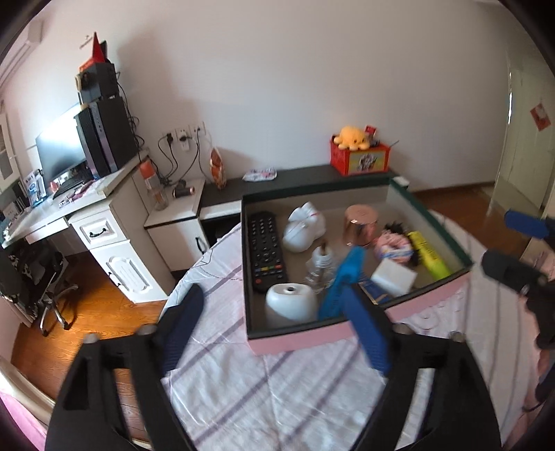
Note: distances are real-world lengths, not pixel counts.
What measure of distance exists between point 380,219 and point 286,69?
1.046 meters

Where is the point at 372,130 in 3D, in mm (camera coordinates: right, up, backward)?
(653, 638, -1178)

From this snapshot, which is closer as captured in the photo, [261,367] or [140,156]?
[261,367]

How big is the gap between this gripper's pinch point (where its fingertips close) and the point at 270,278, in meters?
0.135

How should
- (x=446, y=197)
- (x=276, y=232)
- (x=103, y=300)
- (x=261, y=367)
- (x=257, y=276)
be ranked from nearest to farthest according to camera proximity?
(x=261, y=367) < (x=257, y=276) < (x=276, y=232) < (x=103, y=300) < (x=446, y=197)

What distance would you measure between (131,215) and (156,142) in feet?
1.615

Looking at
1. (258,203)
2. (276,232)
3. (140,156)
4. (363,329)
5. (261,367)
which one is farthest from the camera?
(140,156)

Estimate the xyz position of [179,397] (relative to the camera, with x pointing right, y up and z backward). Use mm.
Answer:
(-96, -175, -155)

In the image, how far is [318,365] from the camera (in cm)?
18.1

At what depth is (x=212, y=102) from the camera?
990mm

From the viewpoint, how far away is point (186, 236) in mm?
1025

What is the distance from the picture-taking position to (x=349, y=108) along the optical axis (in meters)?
1.112

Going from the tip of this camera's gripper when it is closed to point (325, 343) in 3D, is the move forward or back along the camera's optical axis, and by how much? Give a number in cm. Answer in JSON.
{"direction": "forward", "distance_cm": 6.7}

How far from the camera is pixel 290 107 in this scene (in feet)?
3.534

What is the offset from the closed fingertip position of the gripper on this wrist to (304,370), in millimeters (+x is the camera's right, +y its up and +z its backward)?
(33, -107, -48)

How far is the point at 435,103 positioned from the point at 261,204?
177.1cm

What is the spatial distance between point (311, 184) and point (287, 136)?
0.959 meters

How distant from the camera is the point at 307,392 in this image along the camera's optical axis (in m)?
0.159

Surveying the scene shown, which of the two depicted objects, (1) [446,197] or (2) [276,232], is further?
(1) [446,197]

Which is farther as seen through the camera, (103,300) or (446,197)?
(446,197)

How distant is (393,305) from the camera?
172 millimetres

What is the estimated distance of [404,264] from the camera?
0.250m

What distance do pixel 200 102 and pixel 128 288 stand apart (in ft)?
3.660

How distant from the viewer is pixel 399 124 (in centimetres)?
119.8

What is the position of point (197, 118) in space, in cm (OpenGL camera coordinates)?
(-41.6, 61.6, -102.7)

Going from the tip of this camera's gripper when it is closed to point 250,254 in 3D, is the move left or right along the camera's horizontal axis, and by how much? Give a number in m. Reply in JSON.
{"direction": "left", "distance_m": 0.029}

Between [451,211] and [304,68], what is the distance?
5.551 ft
